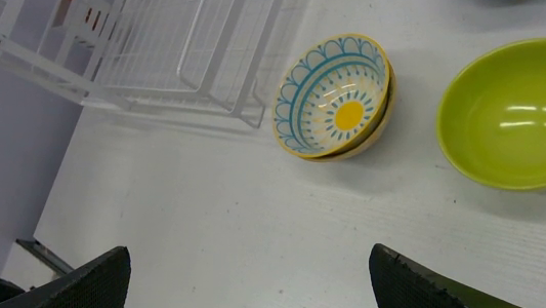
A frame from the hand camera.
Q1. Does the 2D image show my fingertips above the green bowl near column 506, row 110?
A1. no

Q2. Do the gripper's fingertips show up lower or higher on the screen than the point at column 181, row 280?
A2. higher

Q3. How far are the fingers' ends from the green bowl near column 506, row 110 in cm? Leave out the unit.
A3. 26.8

